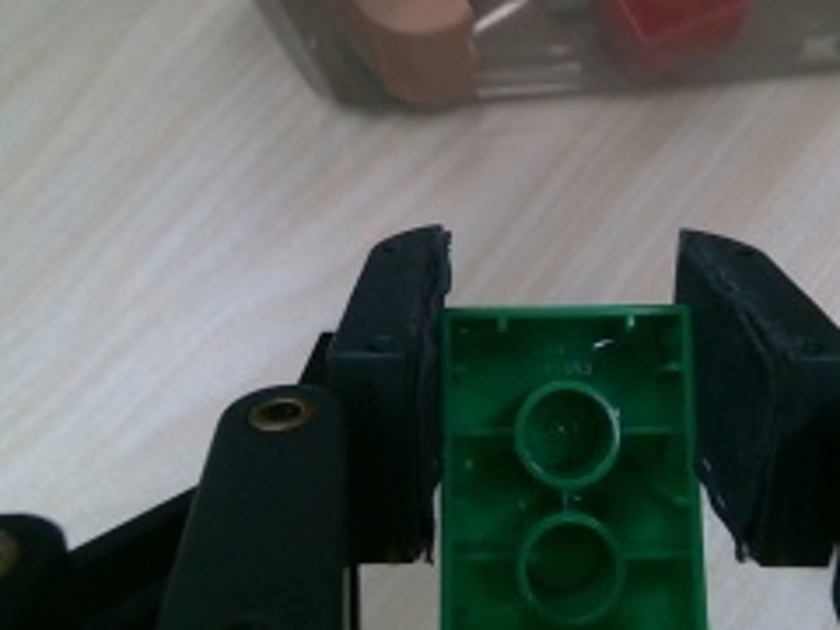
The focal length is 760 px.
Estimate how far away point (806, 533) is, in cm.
7.9
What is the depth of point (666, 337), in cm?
9.3
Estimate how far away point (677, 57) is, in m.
0.211
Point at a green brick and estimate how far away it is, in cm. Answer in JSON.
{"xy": [572, 526], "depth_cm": 8.3}
